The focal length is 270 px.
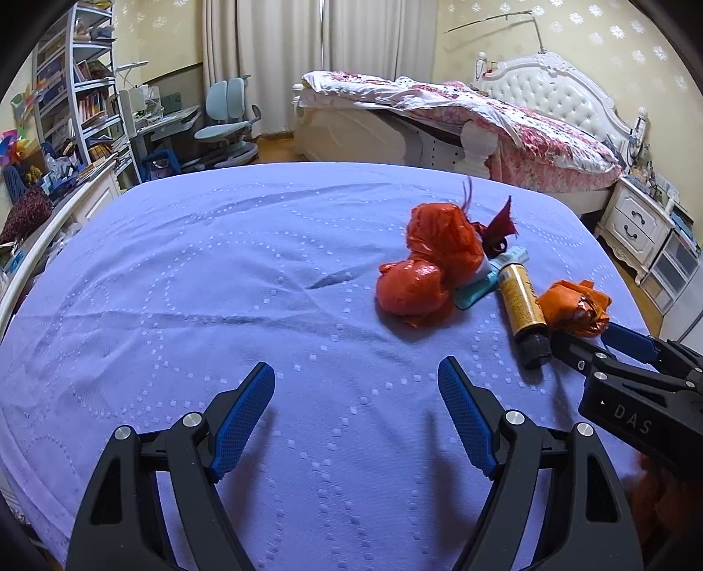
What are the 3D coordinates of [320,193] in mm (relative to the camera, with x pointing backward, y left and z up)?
(-274, 36, 109)

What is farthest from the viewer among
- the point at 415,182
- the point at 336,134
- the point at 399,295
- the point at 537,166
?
the point at 336,134

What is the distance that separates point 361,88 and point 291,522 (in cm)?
119.8

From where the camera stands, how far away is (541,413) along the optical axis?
0.116 m

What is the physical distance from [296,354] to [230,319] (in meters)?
0.052

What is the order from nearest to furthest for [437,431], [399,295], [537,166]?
[437,431] < [399,295] < [537,166]

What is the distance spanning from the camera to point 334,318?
0.534ft

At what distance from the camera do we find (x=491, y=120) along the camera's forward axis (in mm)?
421

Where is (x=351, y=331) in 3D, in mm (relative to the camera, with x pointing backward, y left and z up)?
(-157, 1, -21)

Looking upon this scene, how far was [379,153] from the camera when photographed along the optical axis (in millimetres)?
931

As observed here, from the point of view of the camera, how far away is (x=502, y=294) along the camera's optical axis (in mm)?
167

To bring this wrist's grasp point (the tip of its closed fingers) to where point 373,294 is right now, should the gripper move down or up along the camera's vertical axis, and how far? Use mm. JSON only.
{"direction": "up", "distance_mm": 35}

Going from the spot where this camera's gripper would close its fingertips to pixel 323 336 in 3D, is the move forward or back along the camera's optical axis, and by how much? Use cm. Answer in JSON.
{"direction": "forward", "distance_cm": 2.4}

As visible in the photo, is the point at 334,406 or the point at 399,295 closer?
the point at 334,406

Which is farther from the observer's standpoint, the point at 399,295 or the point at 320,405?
the point at 399,295

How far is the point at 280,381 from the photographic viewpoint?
0.134 m

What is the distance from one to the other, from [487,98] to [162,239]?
7.793ft

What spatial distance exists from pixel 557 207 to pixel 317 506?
16.68 inches

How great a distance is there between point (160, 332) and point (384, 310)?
0.153 meters

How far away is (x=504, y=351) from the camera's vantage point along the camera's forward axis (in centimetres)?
14.6

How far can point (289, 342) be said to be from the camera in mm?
151

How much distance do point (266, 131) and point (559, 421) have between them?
3.007 meters

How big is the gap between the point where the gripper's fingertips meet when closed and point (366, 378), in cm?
1.3

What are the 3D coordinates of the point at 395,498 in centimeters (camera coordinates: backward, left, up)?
(-9.4, -1.9, -9.1)

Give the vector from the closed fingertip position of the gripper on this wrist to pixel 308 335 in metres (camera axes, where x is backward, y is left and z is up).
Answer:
(-0.024, 0.026, 0.012)

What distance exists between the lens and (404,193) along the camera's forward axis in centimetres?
27.7
